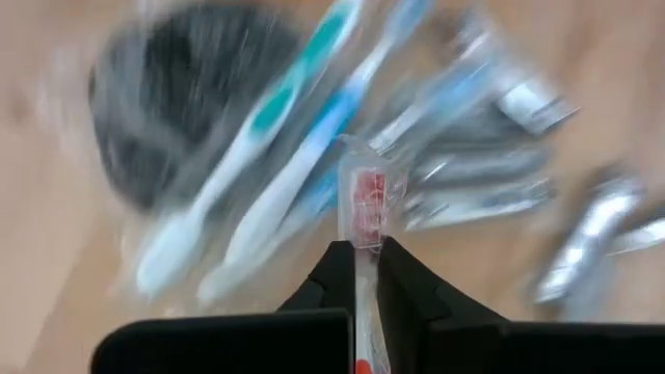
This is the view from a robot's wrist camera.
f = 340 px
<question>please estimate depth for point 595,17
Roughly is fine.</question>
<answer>I'd estimate 187 mm.</answer>
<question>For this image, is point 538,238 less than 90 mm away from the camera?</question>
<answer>No.</answer>
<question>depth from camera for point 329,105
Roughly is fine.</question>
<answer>Roughly 165 mm.</answer>
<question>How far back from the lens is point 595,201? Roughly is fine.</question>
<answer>Roughly 175 mm from the viewpoint.</answer>
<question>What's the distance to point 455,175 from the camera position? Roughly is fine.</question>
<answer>About 166 mm.</answer>
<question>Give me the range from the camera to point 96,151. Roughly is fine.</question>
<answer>Approximately 154 mm.</answer>
